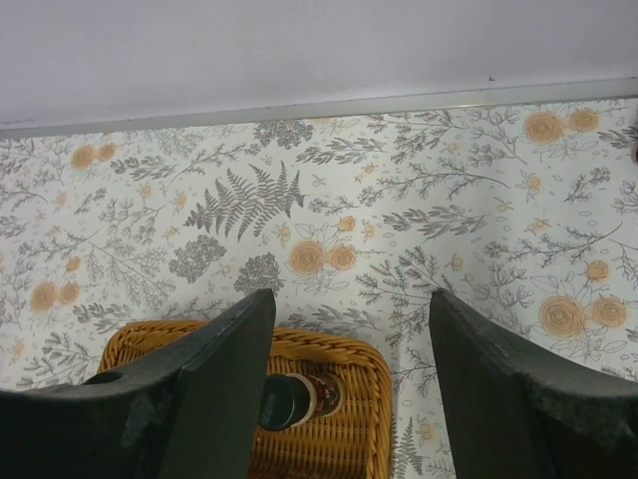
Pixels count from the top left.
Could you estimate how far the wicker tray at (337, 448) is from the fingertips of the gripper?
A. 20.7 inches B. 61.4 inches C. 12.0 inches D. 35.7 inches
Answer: C
